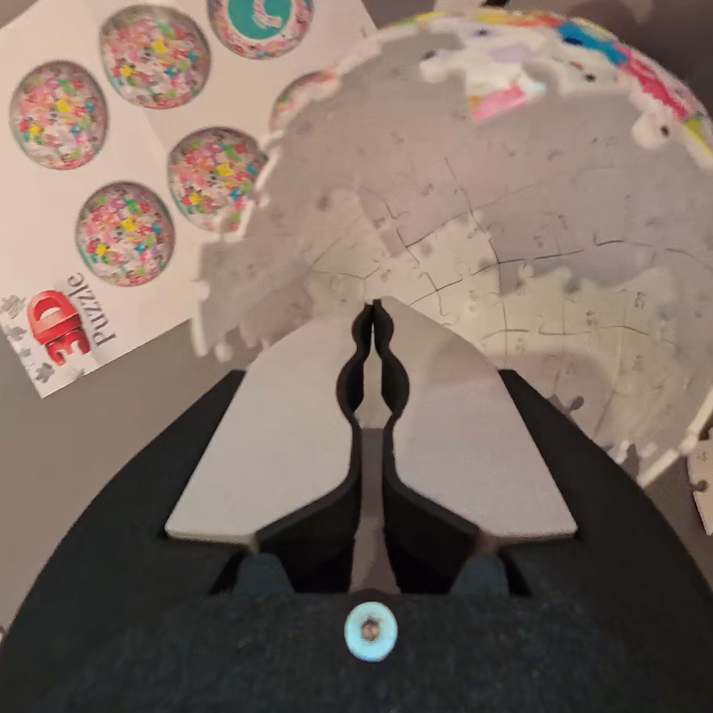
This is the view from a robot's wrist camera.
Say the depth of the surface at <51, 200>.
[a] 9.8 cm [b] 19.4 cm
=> b
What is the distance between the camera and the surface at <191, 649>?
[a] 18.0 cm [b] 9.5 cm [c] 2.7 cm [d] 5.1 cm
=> d
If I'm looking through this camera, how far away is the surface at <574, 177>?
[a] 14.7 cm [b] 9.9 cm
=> b
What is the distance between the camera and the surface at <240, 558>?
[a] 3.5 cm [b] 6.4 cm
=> b
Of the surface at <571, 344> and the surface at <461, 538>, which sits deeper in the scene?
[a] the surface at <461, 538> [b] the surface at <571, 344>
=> b
